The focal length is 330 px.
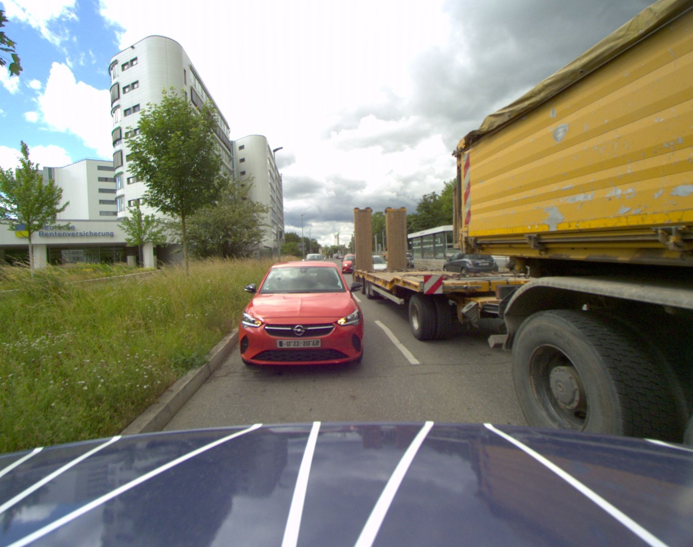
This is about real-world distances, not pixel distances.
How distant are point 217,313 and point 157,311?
1230 millimetres

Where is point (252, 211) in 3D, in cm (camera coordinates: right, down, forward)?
(-584, -382, 1984)

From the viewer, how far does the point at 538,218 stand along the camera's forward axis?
2.42 meters

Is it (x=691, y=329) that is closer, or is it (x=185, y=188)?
(x=691, y=329)

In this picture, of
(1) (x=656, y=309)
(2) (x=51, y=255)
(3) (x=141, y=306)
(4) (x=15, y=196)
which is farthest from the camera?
(2) (x=51, y=255)

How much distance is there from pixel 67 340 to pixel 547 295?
6114mm

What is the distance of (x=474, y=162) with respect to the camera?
3333mm

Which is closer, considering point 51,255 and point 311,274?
point 311,274

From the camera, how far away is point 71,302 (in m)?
5.62

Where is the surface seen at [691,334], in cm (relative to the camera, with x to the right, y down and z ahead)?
(155, 27, 168)

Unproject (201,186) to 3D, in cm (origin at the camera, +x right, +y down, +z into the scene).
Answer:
(-501, -297, 1086)

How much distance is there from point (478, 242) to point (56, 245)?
4544 cm

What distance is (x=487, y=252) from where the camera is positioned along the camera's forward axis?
126 inches

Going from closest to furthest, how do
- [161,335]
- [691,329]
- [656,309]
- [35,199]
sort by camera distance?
[691,329]
[656,309]
[161,335]
[35,199]

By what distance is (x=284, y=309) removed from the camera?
181 inches

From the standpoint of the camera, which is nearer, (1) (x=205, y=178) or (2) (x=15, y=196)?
(1) (x=205, y=178)

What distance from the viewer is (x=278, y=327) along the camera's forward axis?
4.14 m

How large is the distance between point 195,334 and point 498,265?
453 cm

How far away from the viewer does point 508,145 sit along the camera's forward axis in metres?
2.73

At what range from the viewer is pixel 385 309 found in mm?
10100

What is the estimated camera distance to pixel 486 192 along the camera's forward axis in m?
3.13

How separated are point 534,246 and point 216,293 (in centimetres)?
707

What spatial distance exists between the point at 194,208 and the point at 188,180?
35.2 inches
